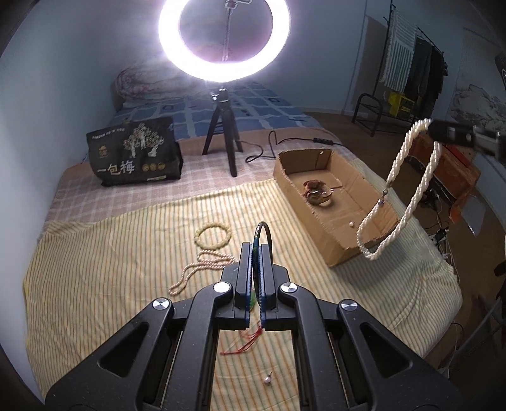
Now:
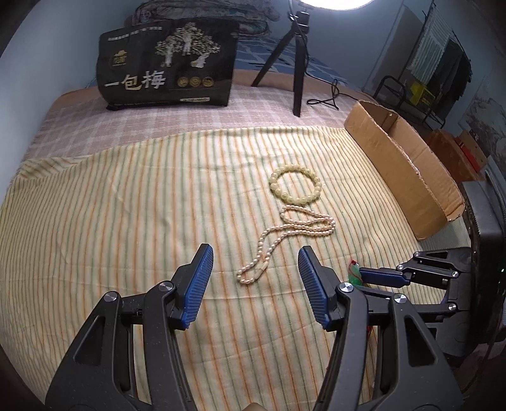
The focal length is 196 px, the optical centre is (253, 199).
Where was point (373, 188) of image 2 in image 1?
[284, 228]
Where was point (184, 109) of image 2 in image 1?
[150, 186]
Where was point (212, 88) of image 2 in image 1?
[165, 169]
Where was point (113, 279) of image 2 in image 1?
[109, 291]
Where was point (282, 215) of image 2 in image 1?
[198, 257]
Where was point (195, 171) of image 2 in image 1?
[152, 232]
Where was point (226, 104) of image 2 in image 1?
[179, 177]
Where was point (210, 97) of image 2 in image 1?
[166, 175]
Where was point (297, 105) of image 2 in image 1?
[232, 167]
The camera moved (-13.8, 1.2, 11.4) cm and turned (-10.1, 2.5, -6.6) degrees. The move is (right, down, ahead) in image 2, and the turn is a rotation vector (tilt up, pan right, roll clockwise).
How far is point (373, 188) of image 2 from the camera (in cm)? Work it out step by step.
In image 1: (284, 228)
Lens distortion: too large to triangulate
Estimated depth: about 24.5 cm
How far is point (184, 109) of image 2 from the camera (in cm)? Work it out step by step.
In image 1: (150, 186)
Lens distortion: too large to triangulate
Estimated depth: about 27.0 cm
